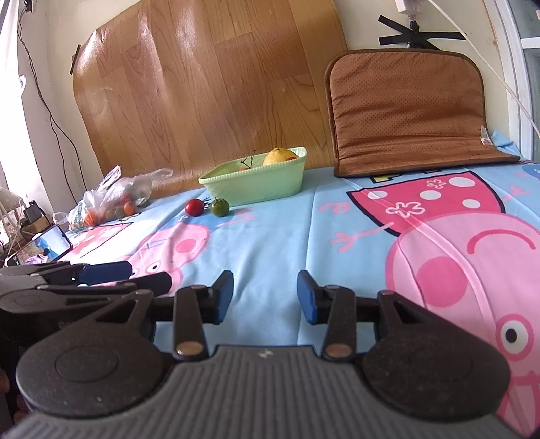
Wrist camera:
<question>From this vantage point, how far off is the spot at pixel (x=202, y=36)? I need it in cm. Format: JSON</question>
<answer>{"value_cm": 44.3}</answer>
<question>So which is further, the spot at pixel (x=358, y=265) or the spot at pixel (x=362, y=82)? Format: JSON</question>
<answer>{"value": "spot at pixel (x=362, y=82)"}</answer>
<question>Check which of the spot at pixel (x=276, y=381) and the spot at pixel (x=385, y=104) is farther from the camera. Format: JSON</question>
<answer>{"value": "spot at pixel (x=385, y=104)"}</answer>
